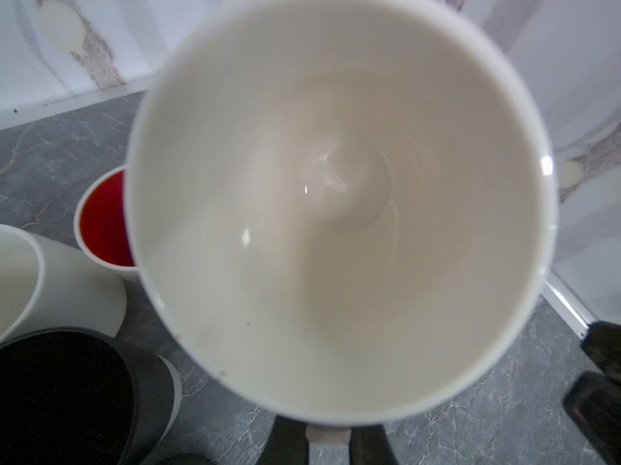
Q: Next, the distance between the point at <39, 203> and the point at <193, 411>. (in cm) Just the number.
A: 24.1
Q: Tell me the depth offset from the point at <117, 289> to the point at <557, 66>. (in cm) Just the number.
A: 4.2
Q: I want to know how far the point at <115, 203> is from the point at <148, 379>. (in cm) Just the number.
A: 12.8
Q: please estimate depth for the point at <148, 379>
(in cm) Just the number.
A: 15.0
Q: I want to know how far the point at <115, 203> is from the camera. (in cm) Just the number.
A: 21.0
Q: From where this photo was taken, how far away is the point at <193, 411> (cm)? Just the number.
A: 21.9
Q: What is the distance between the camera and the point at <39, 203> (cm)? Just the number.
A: 27.4
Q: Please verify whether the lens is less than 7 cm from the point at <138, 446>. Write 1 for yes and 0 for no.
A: 0
